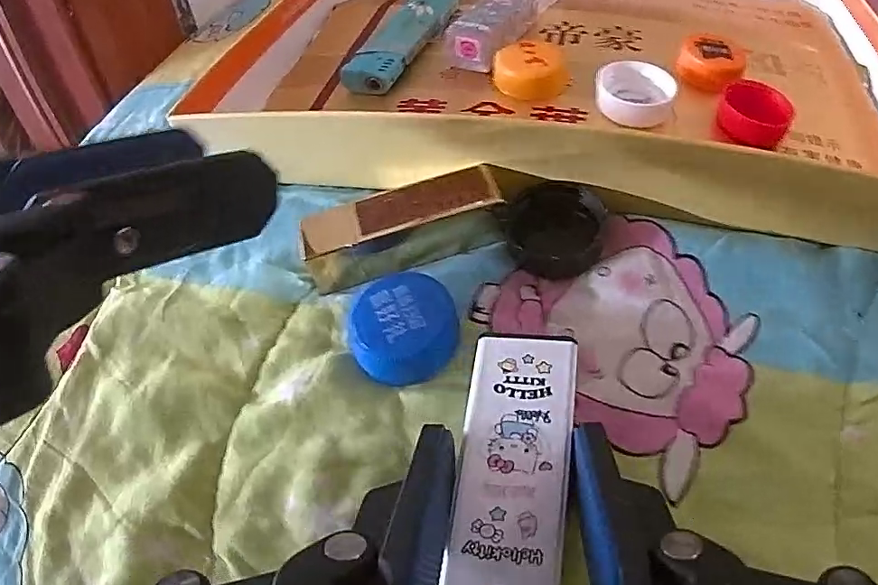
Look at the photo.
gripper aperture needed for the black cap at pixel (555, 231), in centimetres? 3 centimetres
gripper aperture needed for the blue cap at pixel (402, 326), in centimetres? 3 centimetres
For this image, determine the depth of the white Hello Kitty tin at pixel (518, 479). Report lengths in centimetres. 11 centimetres or so.
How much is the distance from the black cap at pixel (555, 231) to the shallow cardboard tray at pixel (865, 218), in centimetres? Best guess: 10 centimetres.
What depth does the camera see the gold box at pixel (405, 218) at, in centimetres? It's about 15 centimetres away.
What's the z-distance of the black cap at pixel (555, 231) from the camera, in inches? Around 6 inches.
